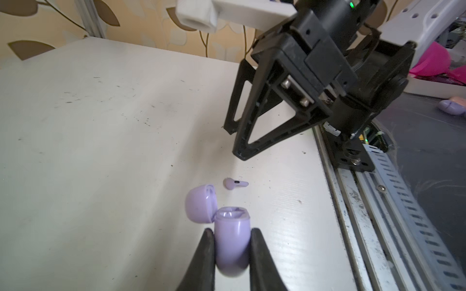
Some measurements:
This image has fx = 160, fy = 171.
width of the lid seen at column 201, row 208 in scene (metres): 0.019
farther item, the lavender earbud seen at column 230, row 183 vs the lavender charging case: lavender earbud
